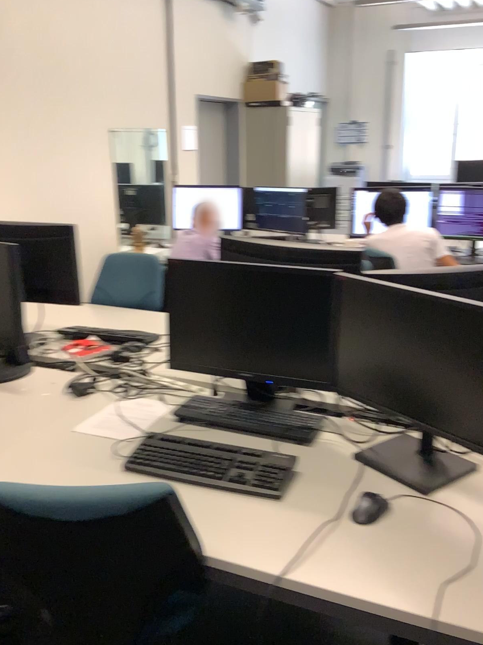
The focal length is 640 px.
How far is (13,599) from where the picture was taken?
221cm

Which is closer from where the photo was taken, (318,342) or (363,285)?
(363,285)

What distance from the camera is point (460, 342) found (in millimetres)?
1567

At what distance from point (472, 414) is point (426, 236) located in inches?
107

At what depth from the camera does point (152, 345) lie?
2.79m

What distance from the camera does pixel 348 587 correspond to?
4.26 ft

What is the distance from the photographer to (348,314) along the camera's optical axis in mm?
1861

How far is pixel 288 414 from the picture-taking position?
2072mm

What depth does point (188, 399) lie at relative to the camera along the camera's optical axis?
2.18 metres

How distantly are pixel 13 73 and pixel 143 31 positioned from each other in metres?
1.51

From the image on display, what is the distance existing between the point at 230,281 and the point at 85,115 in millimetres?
2935

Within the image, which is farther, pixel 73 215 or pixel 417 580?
pixel 73 215

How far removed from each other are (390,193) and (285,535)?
360 cm

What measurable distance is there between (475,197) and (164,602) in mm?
3788

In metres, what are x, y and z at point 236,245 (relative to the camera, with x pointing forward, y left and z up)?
(2.35, 0.02, 0.28)

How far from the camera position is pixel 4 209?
3853 millimetres

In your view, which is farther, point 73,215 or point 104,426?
point 73,215

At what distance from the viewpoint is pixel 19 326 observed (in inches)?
95.4

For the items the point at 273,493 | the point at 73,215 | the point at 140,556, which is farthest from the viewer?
the point at 73,215

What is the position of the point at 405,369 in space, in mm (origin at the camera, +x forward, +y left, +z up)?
(1715, -437, -125)

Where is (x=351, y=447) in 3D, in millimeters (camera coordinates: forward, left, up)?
(1868, -319, -364)

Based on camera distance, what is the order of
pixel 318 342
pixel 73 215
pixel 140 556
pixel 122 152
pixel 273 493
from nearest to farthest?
pixel 140 556
pixel 273 493
pixel 318 342
pixel 73 215
pixel 122 152

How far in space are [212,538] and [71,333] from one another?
1.73 meters
